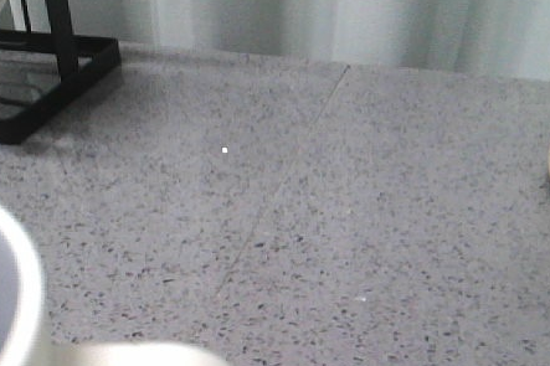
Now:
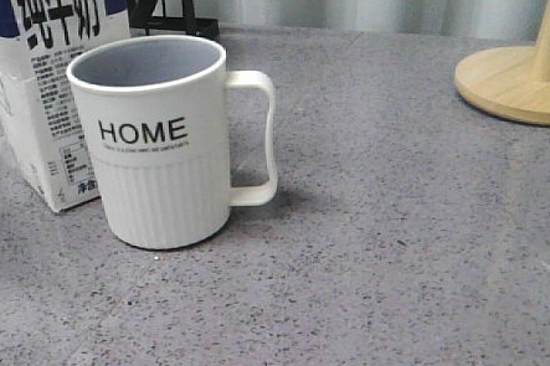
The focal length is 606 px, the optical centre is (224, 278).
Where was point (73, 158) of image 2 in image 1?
out of view
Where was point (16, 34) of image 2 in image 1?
out of view
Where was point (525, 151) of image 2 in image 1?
out of view
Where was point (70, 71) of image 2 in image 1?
out of view
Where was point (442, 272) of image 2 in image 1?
out of view
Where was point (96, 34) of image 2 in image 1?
out of view
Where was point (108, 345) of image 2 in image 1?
out of view
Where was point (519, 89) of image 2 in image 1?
out of view
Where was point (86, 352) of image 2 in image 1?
out of view
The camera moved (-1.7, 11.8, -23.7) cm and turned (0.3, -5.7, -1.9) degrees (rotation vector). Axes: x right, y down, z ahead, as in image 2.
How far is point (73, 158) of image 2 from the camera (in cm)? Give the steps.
Match in image 1: out of view, so can't triangulate
Depth ~ 36.7 cm
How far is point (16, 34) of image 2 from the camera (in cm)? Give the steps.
Match in image 1: out of view, so can't triangulate
Depth ~ 31.2 cm
